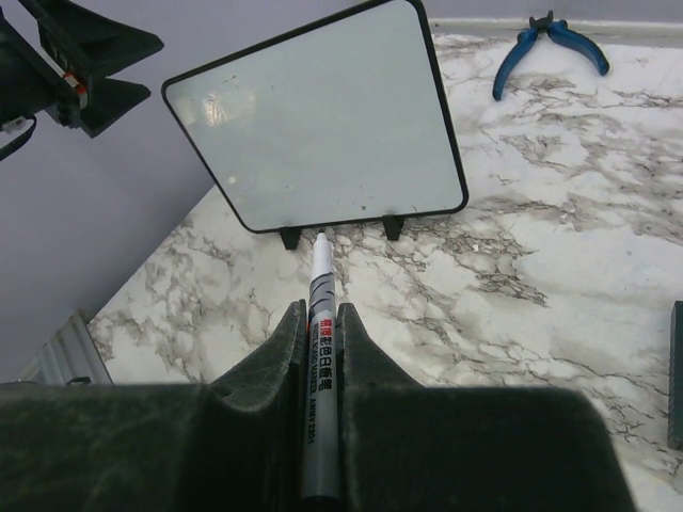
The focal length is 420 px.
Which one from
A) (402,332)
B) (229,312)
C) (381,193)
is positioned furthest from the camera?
(229,312)

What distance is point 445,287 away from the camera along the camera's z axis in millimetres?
415

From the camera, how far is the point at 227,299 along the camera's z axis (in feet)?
1.794

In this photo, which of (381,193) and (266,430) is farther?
(381,193)

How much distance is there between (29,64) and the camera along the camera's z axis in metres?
0.340

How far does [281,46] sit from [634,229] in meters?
0.352

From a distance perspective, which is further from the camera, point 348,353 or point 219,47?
point 219,47

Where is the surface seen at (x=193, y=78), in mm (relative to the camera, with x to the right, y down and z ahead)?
(-155, -186, 427)

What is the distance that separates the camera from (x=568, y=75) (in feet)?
1.599

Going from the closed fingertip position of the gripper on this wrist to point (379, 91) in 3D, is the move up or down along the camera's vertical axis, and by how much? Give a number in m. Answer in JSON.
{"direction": "up", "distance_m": 0.169}

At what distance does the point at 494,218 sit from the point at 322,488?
0.396 meters

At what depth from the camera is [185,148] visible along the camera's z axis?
69.7 centimetres

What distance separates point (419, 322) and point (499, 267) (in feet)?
0.306

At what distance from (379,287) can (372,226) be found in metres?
0.085

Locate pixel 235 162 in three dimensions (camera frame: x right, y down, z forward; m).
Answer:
(-0.128, -0.113, 0.488)

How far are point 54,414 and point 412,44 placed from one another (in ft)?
1.192

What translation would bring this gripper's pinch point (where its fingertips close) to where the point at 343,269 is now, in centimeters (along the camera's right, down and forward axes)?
(0.4, -0.8, 33.7)

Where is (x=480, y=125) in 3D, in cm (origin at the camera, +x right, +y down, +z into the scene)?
(16.6, -16.3, 50.7)

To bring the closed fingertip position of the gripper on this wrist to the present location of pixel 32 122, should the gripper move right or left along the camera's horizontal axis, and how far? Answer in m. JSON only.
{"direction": "left", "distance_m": 0.274}

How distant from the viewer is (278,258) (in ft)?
1.788

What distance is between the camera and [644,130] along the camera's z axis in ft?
1.335

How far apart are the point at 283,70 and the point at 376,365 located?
0.364m

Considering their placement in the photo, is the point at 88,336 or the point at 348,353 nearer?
the point at 348,353

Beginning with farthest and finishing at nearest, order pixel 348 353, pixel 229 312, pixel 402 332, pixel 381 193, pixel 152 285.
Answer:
1. pixel 152 285
2. pixel 229 312
3. pixel 381 193
4. pixel 402 332
5. pixel 348 353

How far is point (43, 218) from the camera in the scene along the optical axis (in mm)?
605

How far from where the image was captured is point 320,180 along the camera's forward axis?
465 millimetres

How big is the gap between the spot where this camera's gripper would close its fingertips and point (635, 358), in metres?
0.283
